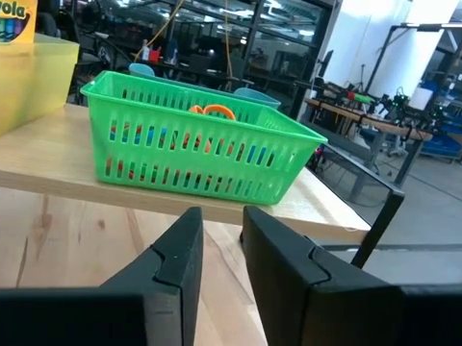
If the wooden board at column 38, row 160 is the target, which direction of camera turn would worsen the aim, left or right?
right
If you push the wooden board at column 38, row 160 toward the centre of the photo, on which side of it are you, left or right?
left
